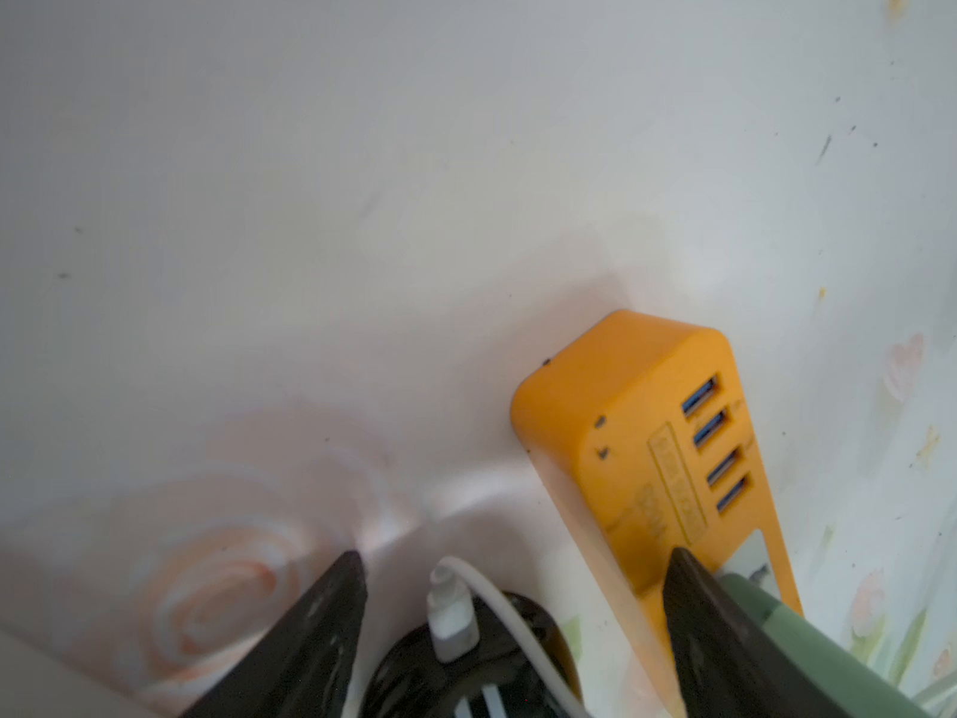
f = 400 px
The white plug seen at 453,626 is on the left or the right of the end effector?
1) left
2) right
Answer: 1
